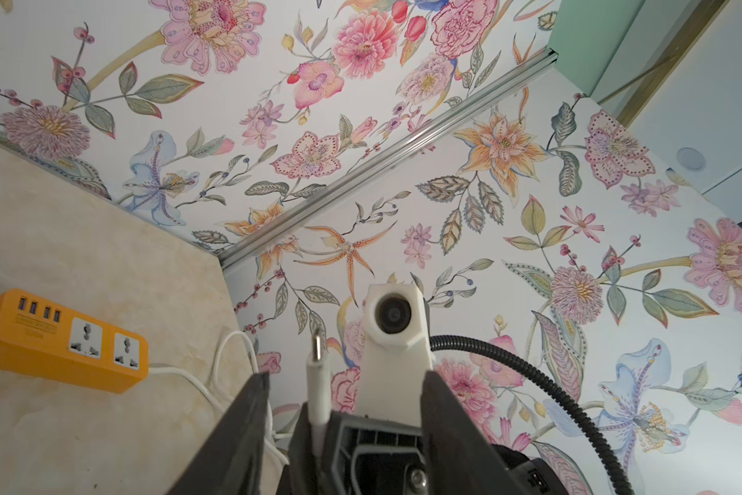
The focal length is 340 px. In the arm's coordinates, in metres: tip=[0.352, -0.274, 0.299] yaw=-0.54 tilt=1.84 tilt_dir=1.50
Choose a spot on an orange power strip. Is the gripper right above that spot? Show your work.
Orange power strip: at (21, 340)
Spot straight below the gripper: (320, 411)
Error right in the image ≈ -0.101 m
Error up in the image ≈ 0.189 m
Image right, in the arm's axes = (cos(yaw), sin(yaw)) = (cos(-0.54), sin(-0.54)) = (0.858, -0.514)
Image up, in the arm's axes = (-sin(yaw), cos(yaw)) = (0.514, 0.858)
Move = error right × image right + error up × image up = -0.101 × (0.858, -0.514) + 0.189 × (0.514, 0.858) = (0.010, 0.214) m
Target = tip + move = (0.352, -0.274) + (0.010, 0.214) = (0.362, -0.060) m
Distance to move = √(0.010² + 0.214²) = 0.214 m
Lined up (within 0.02 m)? 0.214 ≥ 0.02, so no
